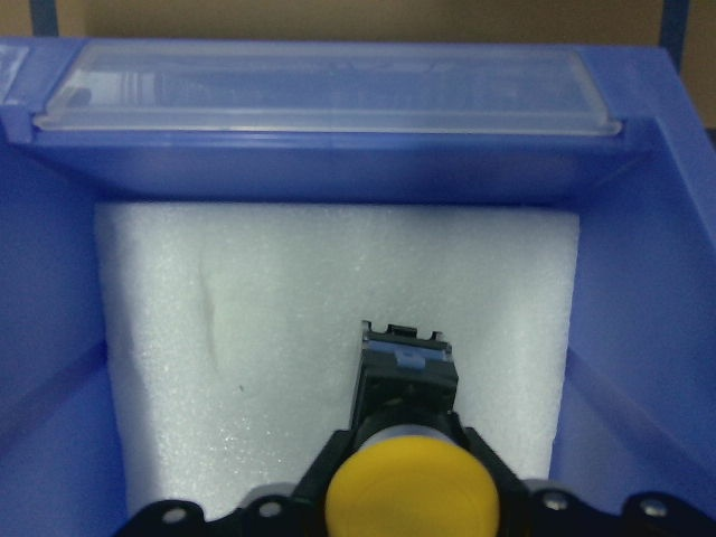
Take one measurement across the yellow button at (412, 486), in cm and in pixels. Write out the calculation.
Actual span ≈ 3.8 cm
Opposite edges: (329, 486), (495, 486)
Span in pixels = 495 − 329 = 166 px
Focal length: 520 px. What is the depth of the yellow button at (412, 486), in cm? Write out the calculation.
Depth = focal length × actual span / span in pixels = 520 × 3.8 / 166 = 11.9 cm
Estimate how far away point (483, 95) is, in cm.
14.4
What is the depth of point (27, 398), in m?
0.15
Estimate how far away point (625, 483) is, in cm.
15.7
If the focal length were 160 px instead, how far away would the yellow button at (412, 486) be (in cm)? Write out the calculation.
Depth = focal length × actual span / span in pixels = 160 × 3.8 / 166 = 3.7 cm
